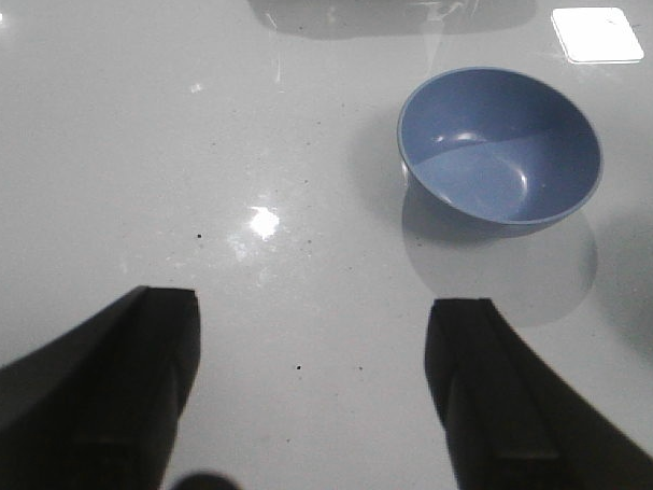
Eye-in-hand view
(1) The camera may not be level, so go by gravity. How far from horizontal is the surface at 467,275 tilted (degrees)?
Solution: approximately 0 degrees
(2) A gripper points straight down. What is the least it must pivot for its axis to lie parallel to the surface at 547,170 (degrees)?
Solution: approximately 28 degrees
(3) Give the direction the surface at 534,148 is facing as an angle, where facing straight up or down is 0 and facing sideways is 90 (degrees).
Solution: approximately 51 degrees
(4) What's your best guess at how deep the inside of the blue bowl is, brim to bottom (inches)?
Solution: approximately 2.2 inches
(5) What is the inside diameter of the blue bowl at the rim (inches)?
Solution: approximately 5.1 inches
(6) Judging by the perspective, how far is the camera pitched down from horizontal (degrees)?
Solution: approximately 62 degrees
